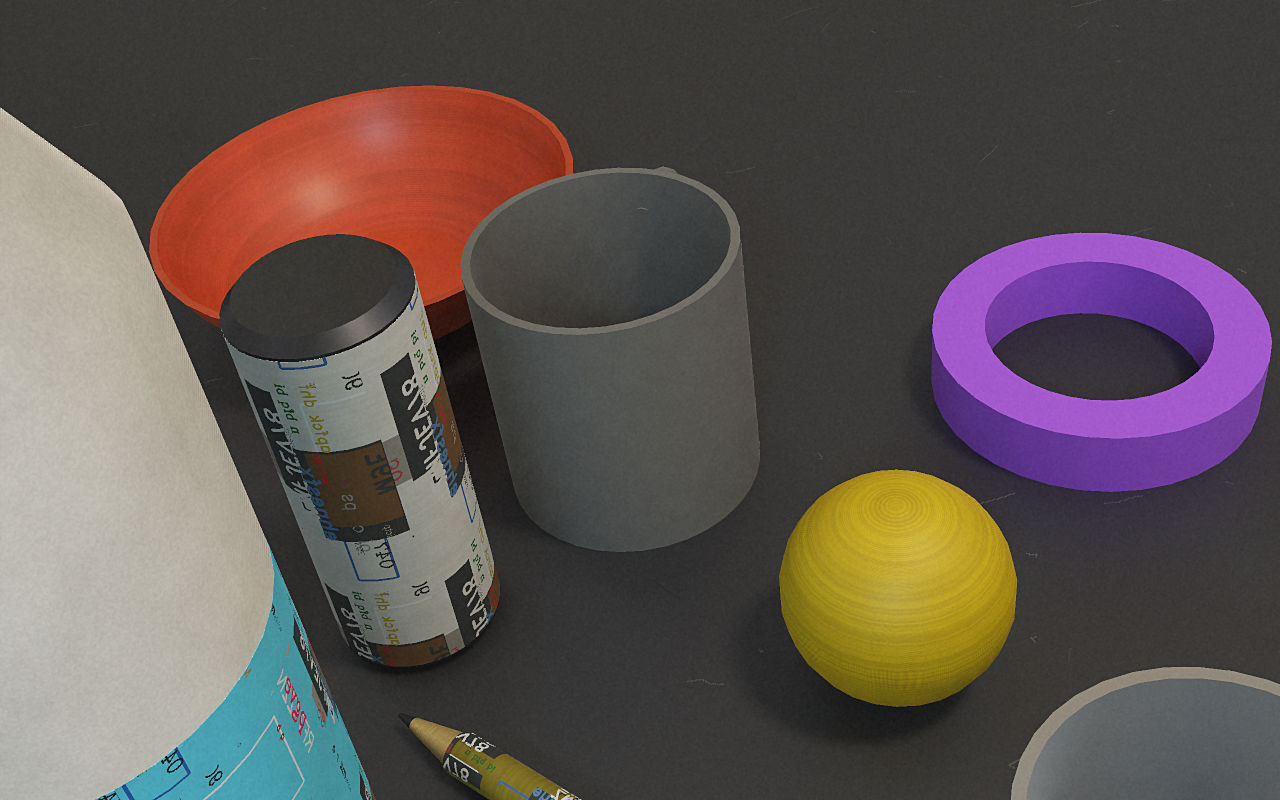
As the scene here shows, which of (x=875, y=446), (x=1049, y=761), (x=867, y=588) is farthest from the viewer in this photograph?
(x=875, y=446)

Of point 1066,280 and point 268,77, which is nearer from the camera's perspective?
point 1066,280

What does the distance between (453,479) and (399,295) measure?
0.065 meters

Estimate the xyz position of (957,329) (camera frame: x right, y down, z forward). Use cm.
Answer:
(11.1, -2.5, 51.4)

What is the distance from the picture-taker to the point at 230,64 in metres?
0.788

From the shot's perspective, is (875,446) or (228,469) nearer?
(228,469)

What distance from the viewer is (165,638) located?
243mm

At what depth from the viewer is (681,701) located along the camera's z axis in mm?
439

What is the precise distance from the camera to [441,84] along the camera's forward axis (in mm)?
743

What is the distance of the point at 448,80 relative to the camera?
0.745 m

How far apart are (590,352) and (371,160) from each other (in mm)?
261

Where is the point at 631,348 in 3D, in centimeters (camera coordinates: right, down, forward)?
(-0.2, -1.5, 43.0)

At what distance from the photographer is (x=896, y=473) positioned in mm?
411

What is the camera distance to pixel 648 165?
2.175 ft

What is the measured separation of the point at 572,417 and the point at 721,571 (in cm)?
7.4

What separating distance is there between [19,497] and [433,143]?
1.492 feet

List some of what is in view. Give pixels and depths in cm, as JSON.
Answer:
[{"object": "ball", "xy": [898, 588], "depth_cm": 38.6}, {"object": "bowl", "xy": [358, 184], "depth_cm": 64.9}]

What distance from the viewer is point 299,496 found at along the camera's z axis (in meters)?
0.413
